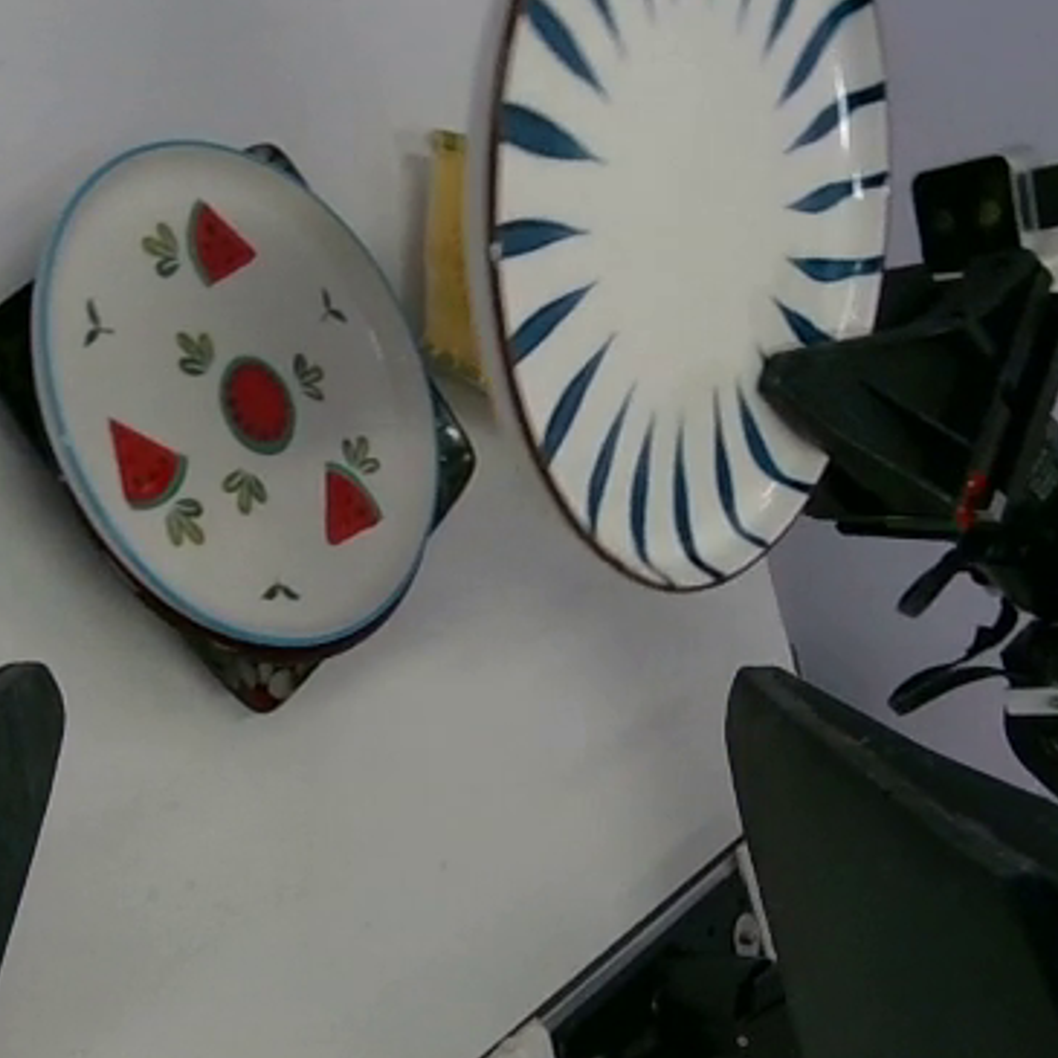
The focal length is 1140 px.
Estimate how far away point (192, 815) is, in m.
0.452
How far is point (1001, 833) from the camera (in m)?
0.087
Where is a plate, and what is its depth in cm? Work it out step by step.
Location: (230, 381)
Edges: (146, 148), (323, 649)
Size in pixels = sqrt((323 - 146)^2 + (649 - 148)^2) = 531 px
Actual size ≈ 20.4 cm
Distance = focal length * actual size / size in pixels = 1140 * 20.4 / 531 = 43.8 cm
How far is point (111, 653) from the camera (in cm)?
43.8
